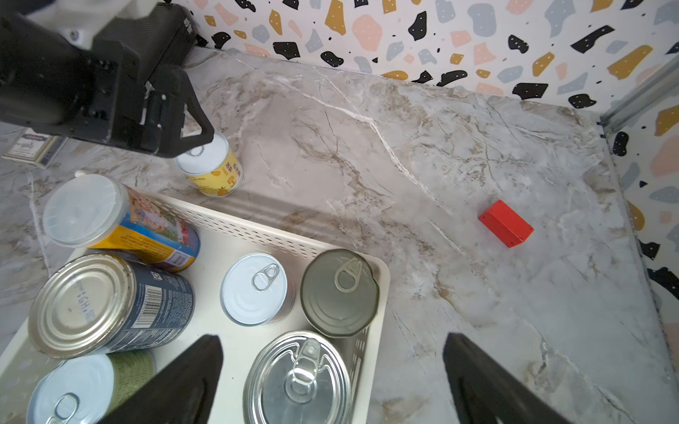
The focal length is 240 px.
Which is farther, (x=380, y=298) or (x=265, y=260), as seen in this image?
(x=265, y=260)

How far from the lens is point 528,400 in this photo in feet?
0.207

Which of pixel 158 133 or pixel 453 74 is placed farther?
pixel 453 74

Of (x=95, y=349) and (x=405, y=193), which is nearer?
(x=95, y=349)

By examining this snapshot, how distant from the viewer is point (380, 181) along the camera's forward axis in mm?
392

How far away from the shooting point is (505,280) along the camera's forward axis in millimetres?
333

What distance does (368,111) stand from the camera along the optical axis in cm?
45.0

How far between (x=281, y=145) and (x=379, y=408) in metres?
0.379

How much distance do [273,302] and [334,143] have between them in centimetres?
26.7

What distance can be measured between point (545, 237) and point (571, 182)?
116 millimetres

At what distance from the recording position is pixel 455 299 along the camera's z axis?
0.322 meters

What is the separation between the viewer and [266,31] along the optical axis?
49.0 centimetres

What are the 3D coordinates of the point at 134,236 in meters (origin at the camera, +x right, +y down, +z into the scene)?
(-0.198, 0.024, 0.236)

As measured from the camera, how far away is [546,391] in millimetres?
284

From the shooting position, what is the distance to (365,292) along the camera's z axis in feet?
0.729

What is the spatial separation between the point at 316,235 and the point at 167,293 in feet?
0.626

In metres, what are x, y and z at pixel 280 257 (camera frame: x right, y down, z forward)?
(-0.077, 0.062, 0.339)

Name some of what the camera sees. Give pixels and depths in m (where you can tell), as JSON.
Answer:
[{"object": "flat card-like packet", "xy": [33, 147]}, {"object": "silver-topped can", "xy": [297, 378], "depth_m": 0.195}, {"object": "dark-topped can", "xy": [340, 292], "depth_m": 0.222}, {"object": "small red block", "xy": [505, 223], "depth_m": 0.334}, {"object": "white perforated basket", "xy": [378, 294], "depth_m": 0.221}]
